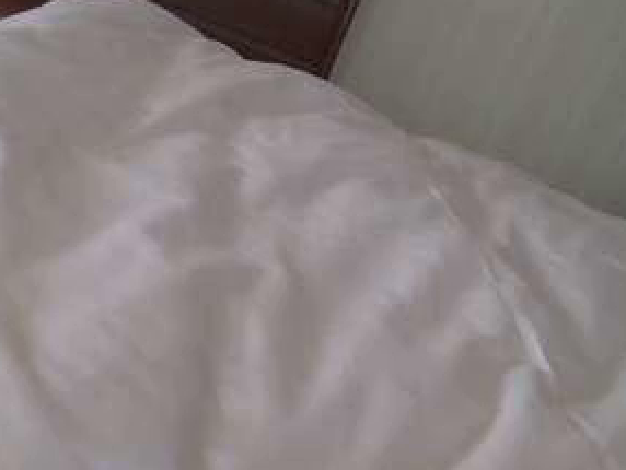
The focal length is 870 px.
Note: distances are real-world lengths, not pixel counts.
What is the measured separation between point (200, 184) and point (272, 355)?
9.55 inches

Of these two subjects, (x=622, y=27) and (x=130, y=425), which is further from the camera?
(x=622, y=27)

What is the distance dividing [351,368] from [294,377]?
0.151 feet

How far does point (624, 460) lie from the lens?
48.2cm

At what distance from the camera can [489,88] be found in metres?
3.415

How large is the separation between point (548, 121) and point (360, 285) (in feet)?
10.010

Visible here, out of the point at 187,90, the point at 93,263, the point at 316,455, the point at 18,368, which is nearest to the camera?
the point at 18,368

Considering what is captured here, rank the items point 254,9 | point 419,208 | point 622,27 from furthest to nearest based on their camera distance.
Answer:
point 622,27 → point 254,9 → point 419,208

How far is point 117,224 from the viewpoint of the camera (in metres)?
0.501

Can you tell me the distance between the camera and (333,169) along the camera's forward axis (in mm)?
837

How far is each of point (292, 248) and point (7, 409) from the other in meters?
0.332

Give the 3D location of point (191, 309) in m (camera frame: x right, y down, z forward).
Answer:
(-0.060, 0.037, 0.426)

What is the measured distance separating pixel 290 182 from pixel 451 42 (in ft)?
8.961

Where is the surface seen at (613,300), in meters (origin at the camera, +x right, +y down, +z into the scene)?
(0.284, 0.064, 0.843)

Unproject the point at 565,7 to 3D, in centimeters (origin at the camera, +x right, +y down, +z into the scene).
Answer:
(90.6, -81.1, 334.2)

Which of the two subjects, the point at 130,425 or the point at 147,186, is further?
the point at 147,186

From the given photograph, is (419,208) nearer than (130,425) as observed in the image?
No

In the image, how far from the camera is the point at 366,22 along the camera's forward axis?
10.830ft

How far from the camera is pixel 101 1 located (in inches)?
44.01

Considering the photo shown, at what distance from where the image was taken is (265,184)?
0.720 meters

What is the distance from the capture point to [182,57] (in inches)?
42.49

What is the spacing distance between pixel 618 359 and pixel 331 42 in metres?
2.271

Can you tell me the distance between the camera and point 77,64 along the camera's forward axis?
0.794 metres
